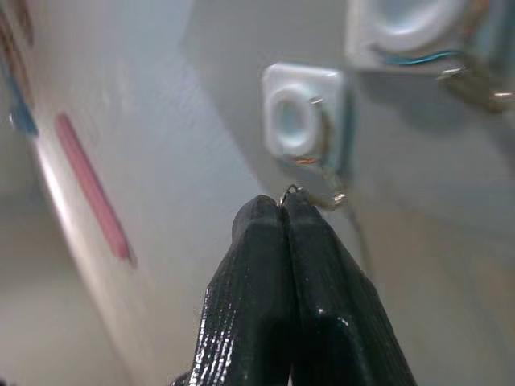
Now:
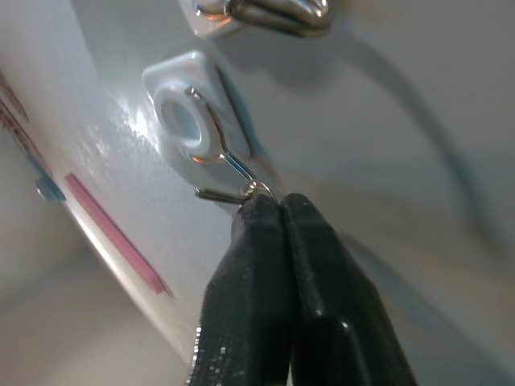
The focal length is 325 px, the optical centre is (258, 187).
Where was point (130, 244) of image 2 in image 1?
[107, 205]
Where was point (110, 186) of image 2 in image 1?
[116, 144]
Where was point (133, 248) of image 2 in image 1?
[109, 209]
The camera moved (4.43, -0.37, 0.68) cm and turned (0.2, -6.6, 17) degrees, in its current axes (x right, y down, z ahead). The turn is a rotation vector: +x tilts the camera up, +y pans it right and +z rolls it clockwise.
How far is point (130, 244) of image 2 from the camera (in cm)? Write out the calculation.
Match in image 1: (107, 205)
Lens distortion: small
With the camera's turn undone = (107, 205) rotated by (-0.2, 6.6, -17) degrees = (161, 241)
Parallax in x = 161 - 130 = 31 px
Pixels from centre = 161 - 258 = -97 px
Depth = (focal length · move right - pixels from centre · move ahead) / parallax = (325 · 4.43 - (-97) · 0.68) / 31 = (1439.75 - (-65.96)) / 31 = 1505.71 / 31 = 48.6 cm
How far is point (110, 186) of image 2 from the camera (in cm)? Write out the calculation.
Match in image 1: (116, 144)
Lens distortion: small
With the camera's turn undone = (116, 144) rotated by (-0.2, 6.6, -17) degrees = (152, 183)
Parallax in x = 152 - 110 = 42 px
Pixels from centre = 152 - 258 = -106 px
Depth = (focal length · move right - pixels from centre · move ahead) / parallax = (325 · 4.43 - (-106) · 0.68) / 42 = (1439.75 - (-72.08)) / 42 = 1511.83 / 42 = 36.0 cm
